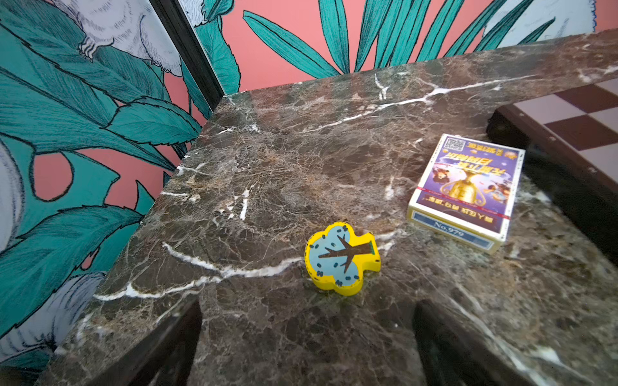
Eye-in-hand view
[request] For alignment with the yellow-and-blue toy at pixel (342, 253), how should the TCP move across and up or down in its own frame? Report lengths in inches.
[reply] Go 1.1 inches right and 1.0 inches down.
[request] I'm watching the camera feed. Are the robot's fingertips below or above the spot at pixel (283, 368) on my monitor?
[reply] In the image, the robot's fingertips are above the spot at pixel (283, 368).
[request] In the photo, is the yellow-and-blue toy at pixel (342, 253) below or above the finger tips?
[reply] The yellow-and-blue toy at pixel (342, 253) appears above the finger tips in the photo.
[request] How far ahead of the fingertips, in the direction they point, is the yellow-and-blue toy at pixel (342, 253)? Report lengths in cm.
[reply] 6.0 centimetres or so.
